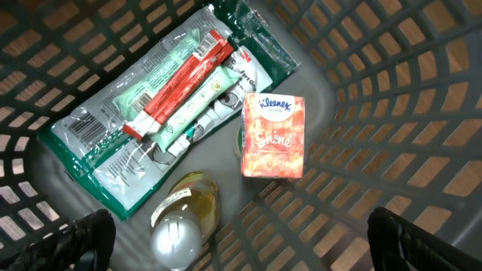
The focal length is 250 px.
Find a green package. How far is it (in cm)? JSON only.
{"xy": [131, 102], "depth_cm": 27.1}
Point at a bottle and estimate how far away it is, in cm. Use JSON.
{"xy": [184, 218], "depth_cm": 15.4}
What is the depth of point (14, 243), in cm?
21.6
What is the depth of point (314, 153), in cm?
29.0
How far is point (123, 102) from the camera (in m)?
0.272
